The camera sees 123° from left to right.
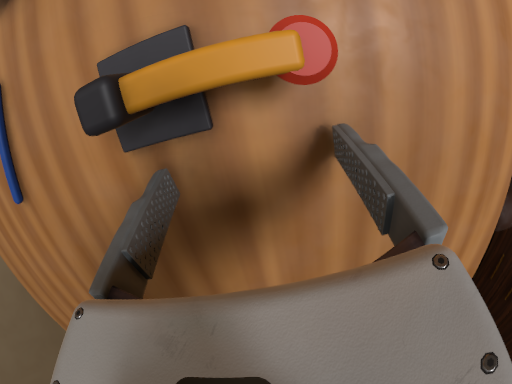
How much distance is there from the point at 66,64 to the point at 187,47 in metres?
0.107

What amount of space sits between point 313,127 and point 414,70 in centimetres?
8.7

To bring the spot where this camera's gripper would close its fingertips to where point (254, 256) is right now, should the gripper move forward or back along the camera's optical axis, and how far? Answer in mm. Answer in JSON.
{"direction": "forward", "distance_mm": 59}

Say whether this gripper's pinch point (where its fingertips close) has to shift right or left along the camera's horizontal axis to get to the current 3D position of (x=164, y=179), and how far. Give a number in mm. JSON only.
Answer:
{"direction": "left", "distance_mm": 53}

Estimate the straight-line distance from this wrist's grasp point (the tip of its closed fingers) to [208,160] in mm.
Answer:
35

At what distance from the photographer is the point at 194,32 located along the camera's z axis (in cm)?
12.1

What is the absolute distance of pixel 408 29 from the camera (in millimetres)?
111

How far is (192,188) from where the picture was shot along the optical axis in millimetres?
174

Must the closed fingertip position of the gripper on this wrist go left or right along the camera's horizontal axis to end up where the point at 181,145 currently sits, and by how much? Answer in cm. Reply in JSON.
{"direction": "left", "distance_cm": 4.8}

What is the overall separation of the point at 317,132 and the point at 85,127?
13.5 cm

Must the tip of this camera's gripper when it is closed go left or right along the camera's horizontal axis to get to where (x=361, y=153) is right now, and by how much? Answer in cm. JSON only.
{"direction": "right", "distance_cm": 5.2}

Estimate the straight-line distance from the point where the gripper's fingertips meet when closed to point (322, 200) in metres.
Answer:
0.067

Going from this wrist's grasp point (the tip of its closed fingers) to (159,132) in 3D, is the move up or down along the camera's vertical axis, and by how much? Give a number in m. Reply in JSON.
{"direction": "up", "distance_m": 0.020}

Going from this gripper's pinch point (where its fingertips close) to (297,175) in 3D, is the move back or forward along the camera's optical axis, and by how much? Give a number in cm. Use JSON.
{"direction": "forward", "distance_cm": 2.2}

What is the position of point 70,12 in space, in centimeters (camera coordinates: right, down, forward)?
(-14.1, -13.6, 10.4)

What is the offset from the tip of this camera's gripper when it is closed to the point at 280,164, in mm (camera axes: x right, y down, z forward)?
(20, 0, 18)

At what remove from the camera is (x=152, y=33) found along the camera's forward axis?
0.120m

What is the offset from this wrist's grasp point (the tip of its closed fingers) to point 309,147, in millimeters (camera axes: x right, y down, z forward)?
(40, -11, 11)

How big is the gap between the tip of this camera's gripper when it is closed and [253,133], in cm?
2.1

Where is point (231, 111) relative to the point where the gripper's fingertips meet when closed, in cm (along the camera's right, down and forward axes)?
(-1.2, -3.3, 0.1)
